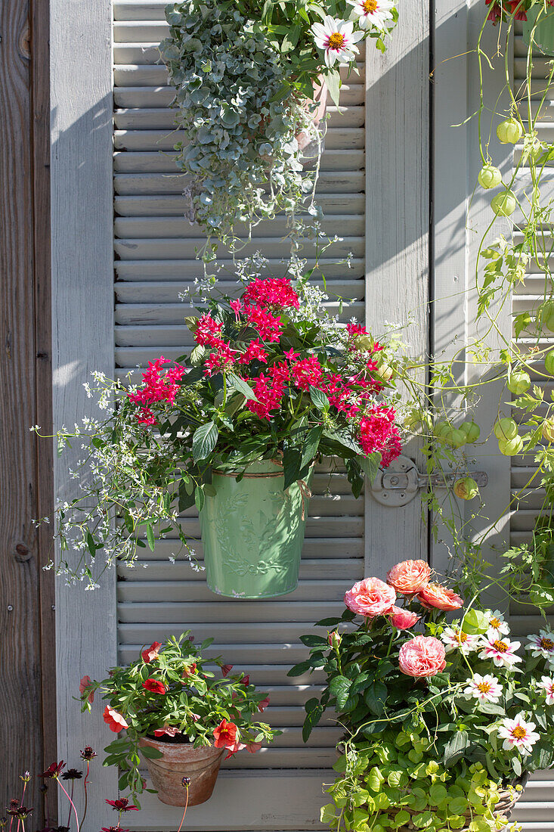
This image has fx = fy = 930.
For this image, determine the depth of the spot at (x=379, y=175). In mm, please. Approx. 1336 millimeters
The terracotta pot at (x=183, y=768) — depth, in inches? Approx. 47.9 inches
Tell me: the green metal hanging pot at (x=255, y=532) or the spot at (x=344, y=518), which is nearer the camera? The green metal hanging pot at (x=255, y=532)
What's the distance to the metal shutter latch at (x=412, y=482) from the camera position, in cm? Approx. 133.6 centimeters
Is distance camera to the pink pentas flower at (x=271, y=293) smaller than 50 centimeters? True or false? False
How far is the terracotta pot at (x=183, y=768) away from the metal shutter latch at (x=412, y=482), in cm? Approx. 50.0 centimeters
